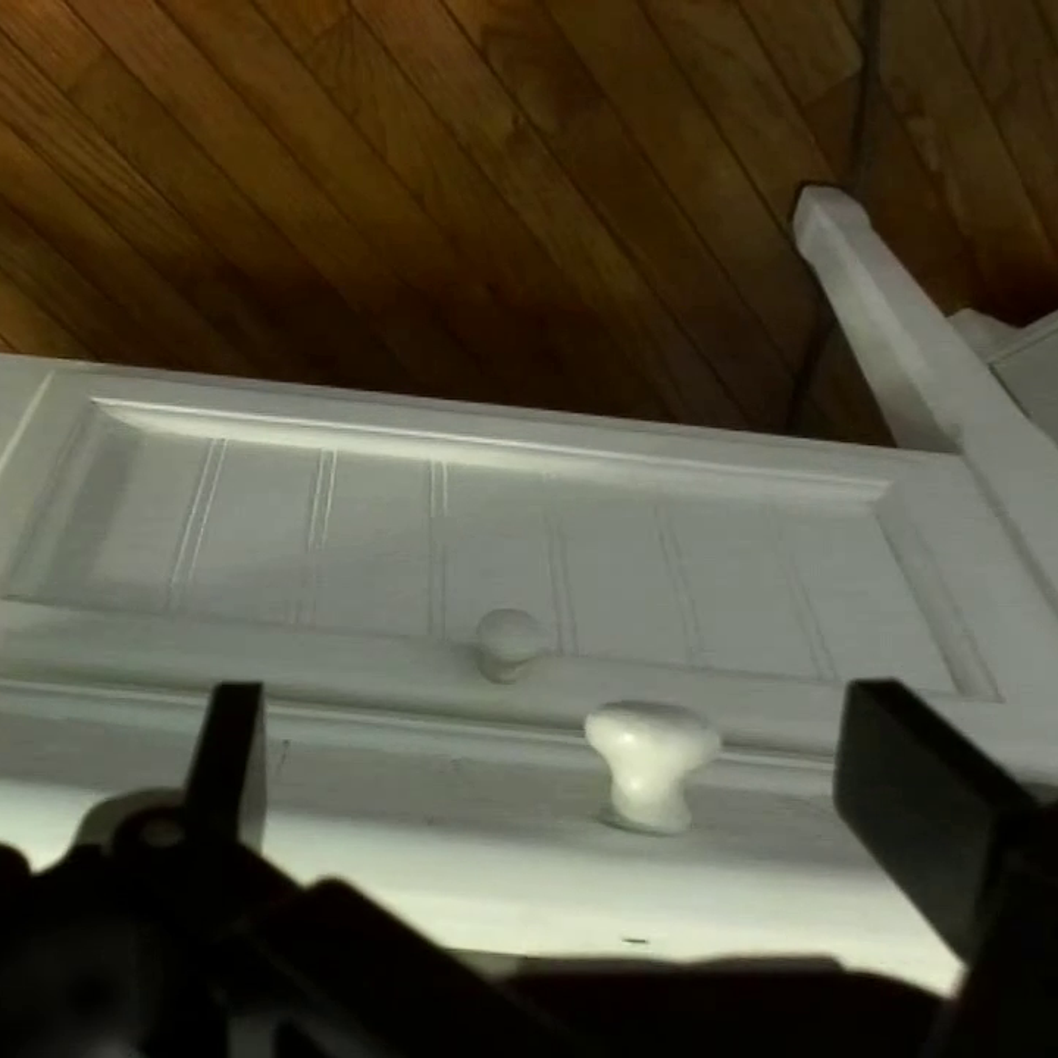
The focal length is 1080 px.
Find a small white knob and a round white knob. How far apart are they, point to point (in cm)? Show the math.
Small white knob: pixel (510, 634), depth: about 39.4 cm
Round white knob: pixel (653, 739), depth: about 23.4 cm
Difference across the image: about 1.3 cm
Depth difference = 39.4 - 23.4 = 16.0 cm
Straight-line distance = sqrt(difference across the image^2 + depth difference^2) = sqrt(1.3^2 + 16.0^2) = 16.1 cm
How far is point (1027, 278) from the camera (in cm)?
105.7
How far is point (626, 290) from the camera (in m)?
1.004
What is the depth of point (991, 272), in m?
1.055
